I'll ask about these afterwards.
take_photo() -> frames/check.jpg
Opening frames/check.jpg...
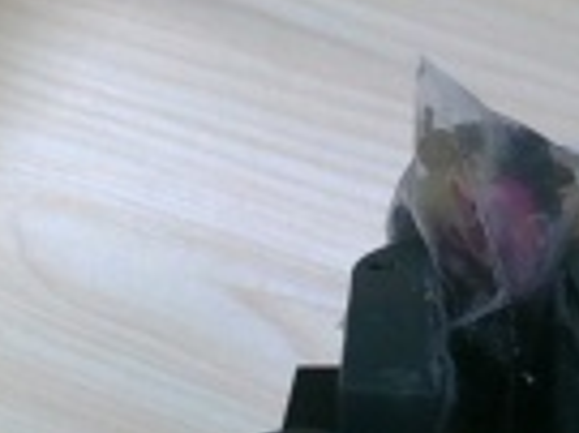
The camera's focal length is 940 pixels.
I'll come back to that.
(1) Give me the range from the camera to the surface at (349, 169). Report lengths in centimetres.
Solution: 30.0
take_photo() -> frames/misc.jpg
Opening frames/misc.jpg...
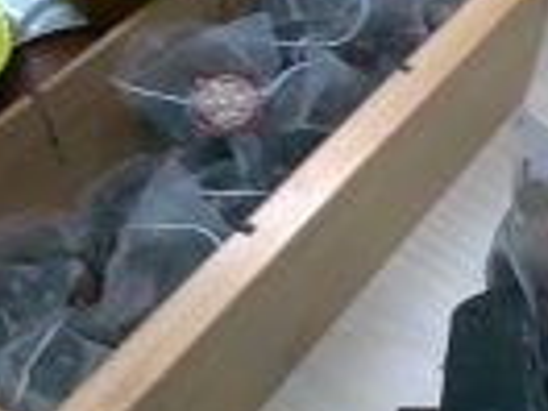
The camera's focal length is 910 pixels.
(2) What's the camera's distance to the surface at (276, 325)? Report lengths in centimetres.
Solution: 25.5
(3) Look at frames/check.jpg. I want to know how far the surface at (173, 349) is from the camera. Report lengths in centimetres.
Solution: 26.9
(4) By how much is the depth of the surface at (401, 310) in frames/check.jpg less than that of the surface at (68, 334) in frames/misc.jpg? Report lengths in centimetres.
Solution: 16.1
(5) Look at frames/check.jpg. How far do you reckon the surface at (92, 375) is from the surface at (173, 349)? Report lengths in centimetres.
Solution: 2.3
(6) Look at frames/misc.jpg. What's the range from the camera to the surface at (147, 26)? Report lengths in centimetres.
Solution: 28.0
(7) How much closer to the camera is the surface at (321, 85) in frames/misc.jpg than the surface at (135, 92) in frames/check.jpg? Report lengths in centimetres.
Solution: 4.6
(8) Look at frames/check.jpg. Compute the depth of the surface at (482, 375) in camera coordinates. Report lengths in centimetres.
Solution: 9.4
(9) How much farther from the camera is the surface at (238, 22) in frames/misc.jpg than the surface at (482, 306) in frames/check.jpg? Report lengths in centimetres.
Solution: 19.1
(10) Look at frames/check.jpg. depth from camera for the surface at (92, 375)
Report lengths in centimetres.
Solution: 26.5
